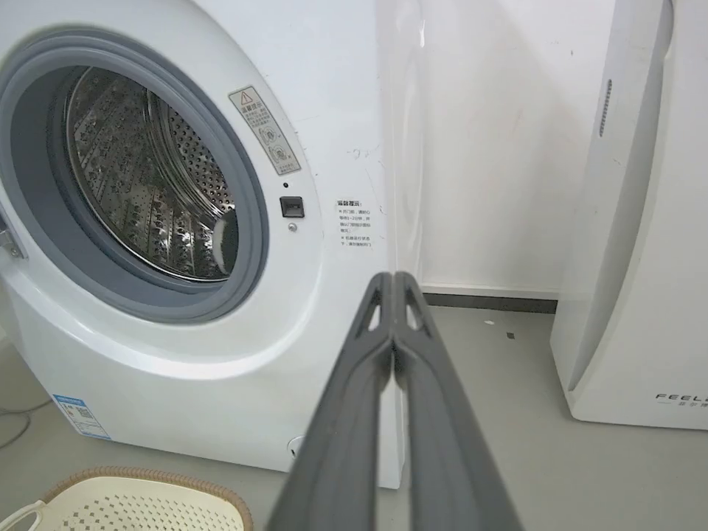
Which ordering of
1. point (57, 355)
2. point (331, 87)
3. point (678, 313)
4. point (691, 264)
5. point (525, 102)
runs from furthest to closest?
point (525, 102), point (57, 355), point (678, 313), point (691, 264), point (331, 87)

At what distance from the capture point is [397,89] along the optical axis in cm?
34.0

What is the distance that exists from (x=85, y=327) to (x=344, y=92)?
0.516 metres

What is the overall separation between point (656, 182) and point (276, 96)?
43.7 centimetres

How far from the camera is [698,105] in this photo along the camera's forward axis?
346mm

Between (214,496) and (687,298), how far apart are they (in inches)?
26.49

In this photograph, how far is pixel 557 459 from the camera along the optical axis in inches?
23.11

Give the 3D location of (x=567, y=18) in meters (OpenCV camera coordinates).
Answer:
(0.395, -0.460, 0.620)

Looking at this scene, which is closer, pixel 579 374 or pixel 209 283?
pixel 209 283

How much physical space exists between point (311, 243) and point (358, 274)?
6.1 centimetres

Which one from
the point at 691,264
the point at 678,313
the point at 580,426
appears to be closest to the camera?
the point at 691,264

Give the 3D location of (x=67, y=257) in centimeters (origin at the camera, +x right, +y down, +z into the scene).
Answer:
(-37.2, -1.0, 49.6)

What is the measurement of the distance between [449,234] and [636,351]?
0.465 m

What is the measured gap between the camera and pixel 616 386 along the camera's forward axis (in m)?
0.559

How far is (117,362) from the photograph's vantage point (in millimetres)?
550

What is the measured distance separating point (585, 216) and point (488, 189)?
0.256 metres

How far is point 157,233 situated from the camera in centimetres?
60.3

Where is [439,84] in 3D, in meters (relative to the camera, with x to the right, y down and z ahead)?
(0.176, -0.374, 0.727)

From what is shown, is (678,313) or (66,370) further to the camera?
(66,370)

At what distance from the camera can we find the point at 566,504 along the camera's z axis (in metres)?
0.524

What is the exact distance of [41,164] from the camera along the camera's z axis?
0.476 m

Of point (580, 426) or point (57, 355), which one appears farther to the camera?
point (580, 426)

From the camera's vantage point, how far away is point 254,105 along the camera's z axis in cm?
32.9
